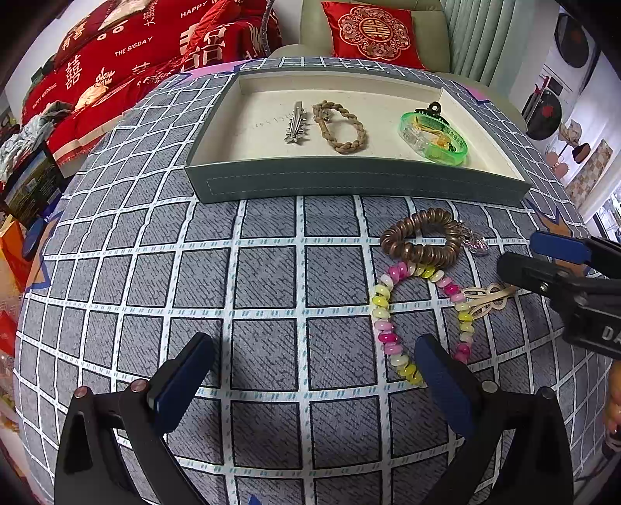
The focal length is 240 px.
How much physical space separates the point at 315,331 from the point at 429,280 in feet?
0.24

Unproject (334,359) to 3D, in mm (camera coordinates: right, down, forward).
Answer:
(10, 46, 112)

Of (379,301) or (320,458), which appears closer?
(320,458)

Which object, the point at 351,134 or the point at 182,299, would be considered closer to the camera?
the point at 182,299

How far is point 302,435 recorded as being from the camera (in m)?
0.09

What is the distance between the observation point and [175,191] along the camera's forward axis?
16.0 centimetres

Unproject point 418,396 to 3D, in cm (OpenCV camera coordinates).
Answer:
(5.5, 6.8, 10.2)

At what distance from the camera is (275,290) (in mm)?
127

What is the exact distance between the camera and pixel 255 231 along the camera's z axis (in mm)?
143

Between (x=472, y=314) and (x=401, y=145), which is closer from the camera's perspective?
(x=472, y=314)

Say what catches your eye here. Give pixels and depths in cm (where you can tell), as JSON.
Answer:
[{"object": "braided brown band", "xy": [342, 128]}, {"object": "silver clip", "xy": [296, 122], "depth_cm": 18.8}, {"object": "grey tray", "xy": [349, 182], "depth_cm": 14.8}, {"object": "red cushion", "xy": [372, 33]}, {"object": "green bangle", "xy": [446, 152]}]

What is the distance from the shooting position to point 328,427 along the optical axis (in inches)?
3.77

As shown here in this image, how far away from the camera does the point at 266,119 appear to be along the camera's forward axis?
205mm

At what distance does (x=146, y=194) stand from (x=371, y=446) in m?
0.24

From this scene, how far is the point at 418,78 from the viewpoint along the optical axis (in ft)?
1.10

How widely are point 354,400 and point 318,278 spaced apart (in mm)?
67

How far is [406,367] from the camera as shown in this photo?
10.8 cm

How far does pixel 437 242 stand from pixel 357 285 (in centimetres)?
6.6
